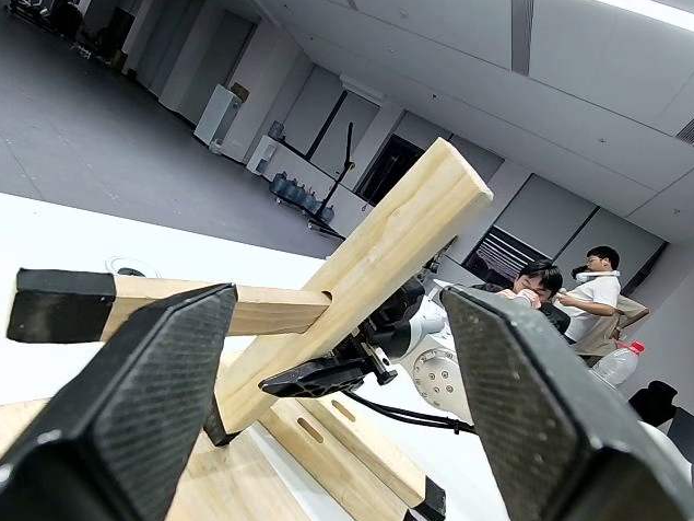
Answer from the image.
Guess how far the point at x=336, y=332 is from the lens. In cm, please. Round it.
20cm or so.
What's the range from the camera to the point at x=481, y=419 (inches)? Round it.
Roughly 3in.
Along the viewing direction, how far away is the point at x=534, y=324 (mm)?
Maybe 65mm.
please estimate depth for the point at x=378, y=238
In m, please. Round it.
Looks like 0.20m.
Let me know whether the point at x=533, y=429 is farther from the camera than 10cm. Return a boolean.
False
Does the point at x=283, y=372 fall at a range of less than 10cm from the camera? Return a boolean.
False
